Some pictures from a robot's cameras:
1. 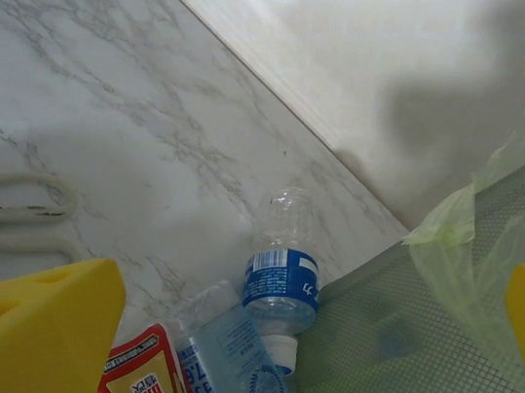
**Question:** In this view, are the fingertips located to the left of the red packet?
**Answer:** No.

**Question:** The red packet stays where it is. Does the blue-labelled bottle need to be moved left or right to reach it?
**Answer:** Left.

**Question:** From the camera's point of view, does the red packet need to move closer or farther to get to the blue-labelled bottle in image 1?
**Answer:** Farther.

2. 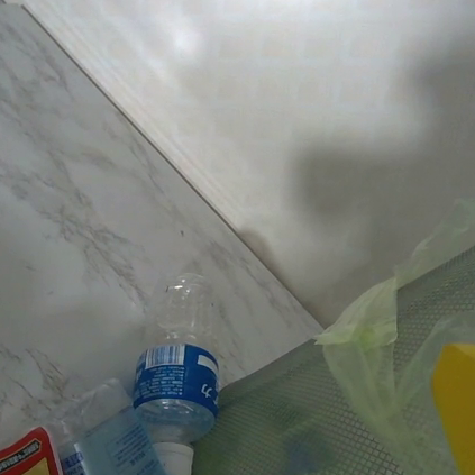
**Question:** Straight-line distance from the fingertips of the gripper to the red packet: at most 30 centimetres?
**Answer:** Yes.

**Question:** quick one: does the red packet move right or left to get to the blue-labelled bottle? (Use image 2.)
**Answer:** Right.

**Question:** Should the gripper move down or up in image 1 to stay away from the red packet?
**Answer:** Up.

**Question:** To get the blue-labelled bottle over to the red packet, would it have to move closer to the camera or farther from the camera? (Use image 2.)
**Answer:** Closer.

